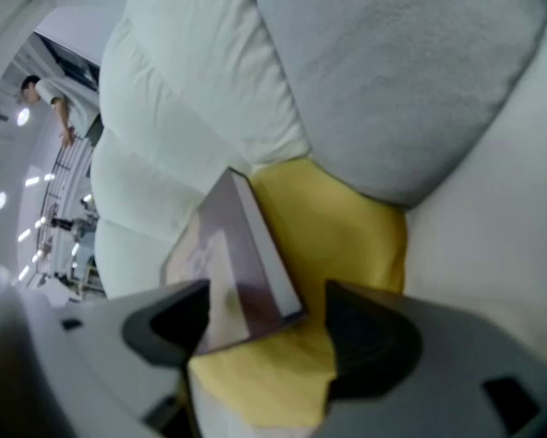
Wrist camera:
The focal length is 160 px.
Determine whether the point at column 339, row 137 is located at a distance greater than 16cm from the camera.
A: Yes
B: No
B: No
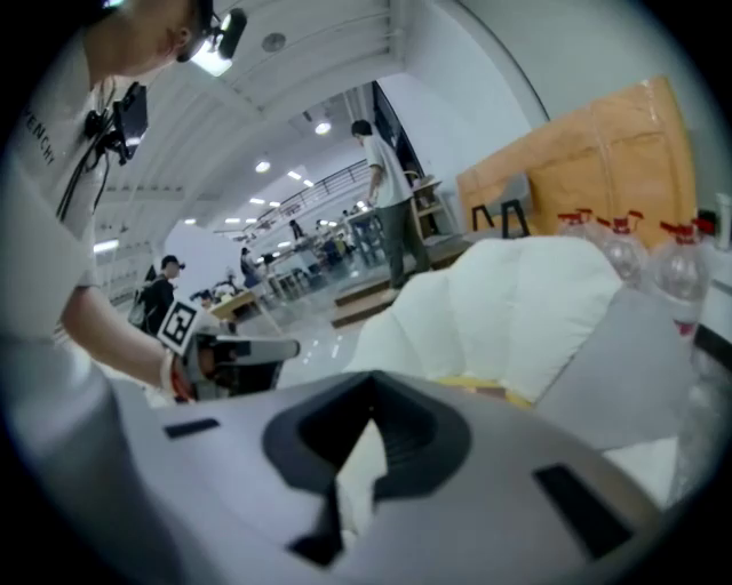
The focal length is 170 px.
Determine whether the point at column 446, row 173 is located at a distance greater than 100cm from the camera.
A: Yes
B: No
A: Yes
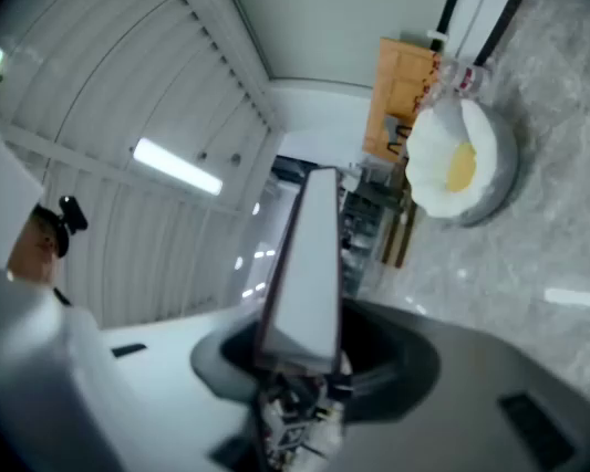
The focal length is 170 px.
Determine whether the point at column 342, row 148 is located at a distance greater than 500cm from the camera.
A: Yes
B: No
B: No
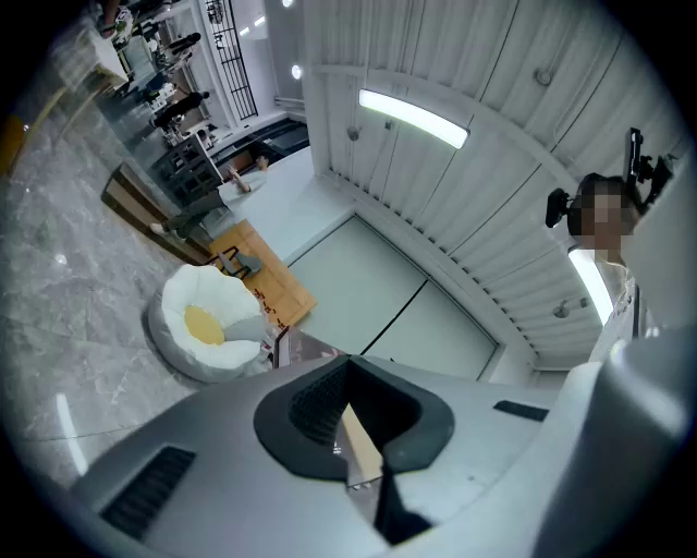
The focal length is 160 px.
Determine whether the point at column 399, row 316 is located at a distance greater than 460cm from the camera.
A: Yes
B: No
B: No
